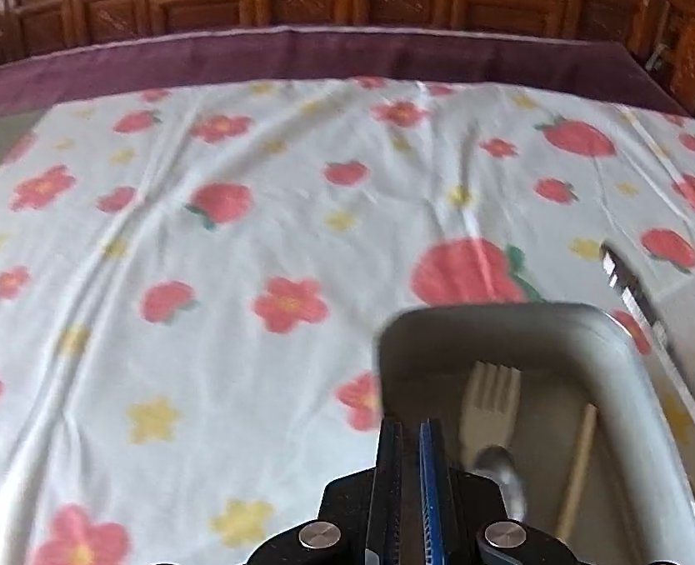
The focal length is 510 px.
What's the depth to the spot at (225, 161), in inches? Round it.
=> Roughly 17in.
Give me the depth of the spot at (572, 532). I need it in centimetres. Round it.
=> 20cm from the camera.
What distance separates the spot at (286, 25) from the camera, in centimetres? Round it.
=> The camera is 107cm from the spot at (286, 25).
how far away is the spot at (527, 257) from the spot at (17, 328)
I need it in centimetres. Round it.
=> 35cm or so.
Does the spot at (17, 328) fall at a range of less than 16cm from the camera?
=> No.
